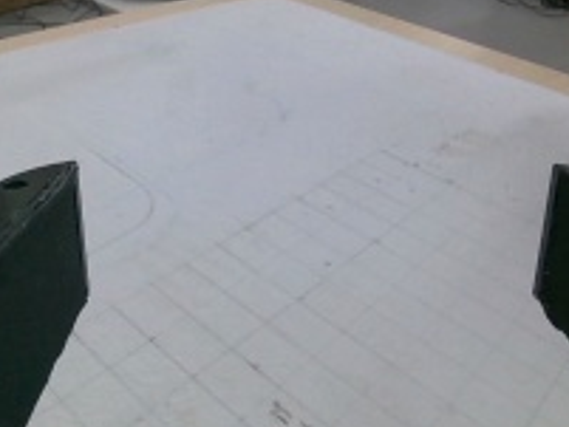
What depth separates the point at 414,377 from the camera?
0.237 meters

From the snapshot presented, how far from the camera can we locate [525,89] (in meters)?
0.484

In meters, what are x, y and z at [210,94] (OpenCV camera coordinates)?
(-0.051, -0.081, 0.414)

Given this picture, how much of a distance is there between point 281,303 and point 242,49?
0.287 meters

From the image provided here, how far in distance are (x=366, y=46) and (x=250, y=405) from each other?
0.383 metres

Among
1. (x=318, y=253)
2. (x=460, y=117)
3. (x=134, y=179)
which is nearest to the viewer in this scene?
(x=318, y=253)

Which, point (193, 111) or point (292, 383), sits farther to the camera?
point (193, 111)

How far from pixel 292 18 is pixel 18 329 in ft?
1.753

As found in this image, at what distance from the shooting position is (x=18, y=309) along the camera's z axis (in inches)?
2.99

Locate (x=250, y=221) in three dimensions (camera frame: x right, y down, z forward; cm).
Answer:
(-1.7, 0.4, 30.3)

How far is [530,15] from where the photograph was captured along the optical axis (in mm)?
2907

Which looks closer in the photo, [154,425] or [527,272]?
[154,425]

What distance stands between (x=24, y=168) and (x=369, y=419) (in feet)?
0.708

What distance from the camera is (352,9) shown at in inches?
24.38

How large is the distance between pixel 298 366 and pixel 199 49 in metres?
0.316

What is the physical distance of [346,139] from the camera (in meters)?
0.383

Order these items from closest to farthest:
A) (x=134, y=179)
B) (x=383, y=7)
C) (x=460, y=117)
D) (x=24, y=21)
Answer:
(x=134, y=179) < (x=460, y=117) < (x=24, y=21) < (x=383, y=7)

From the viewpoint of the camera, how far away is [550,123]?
0.436 meters

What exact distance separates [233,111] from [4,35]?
6.568ft

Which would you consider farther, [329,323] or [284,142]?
[284,142]

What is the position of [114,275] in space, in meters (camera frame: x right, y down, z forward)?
(-0.073, 0.026, 0.261)

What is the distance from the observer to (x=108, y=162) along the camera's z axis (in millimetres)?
332

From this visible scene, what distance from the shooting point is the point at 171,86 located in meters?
0.418
